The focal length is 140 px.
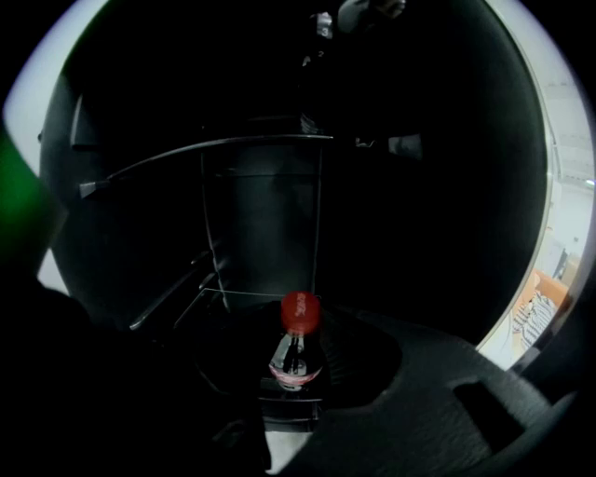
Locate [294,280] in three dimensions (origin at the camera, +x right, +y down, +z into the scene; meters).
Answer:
(-0.010, 0.116, 0.352)

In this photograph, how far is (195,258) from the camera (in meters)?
0.278

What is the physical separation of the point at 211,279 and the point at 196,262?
7.2cm

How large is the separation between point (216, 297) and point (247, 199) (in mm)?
276

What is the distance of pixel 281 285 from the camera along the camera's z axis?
0.356 metres

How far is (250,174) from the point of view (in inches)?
11.05

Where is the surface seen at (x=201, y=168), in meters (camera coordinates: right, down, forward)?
(-0.229, -0.160, 0.275)

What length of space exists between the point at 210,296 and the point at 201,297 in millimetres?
35

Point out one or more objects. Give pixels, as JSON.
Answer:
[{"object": "red cap", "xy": [300, 310]}, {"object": "clear bottle", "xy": [296, 359]}]

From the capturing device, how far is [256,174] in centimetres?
28.1

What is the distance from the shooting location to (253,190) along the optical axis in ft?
0.953

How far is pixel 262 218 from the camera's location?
308 mm

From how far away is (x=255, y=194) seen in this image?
293 millimetres

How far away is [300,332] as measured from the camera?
84 mm
